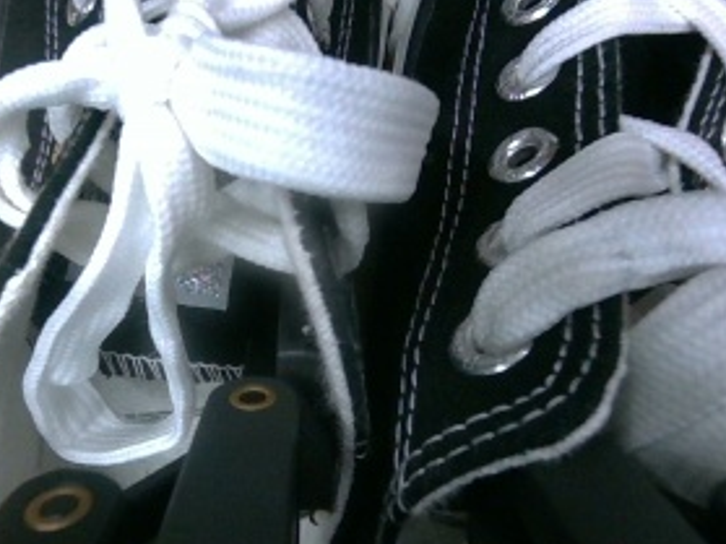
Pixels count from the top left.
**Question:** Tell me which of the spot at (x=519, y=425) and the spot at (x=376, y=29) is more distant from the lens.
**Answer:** The spot at (x=376, y=29) is the more distant one.

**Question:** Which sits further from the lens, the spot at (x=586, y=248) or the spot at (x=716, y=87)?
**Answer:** The spot at (x=716, y=87) is deeper.

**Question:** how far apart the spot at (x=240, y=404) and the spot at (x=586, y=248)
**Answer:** I get 1.9 in.

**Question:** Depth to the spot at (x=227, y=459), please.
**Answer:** About 2.4 in from the camera.

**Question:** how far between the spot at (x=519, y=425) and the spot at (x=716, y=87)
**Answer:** Somewhere around 2.8 in.

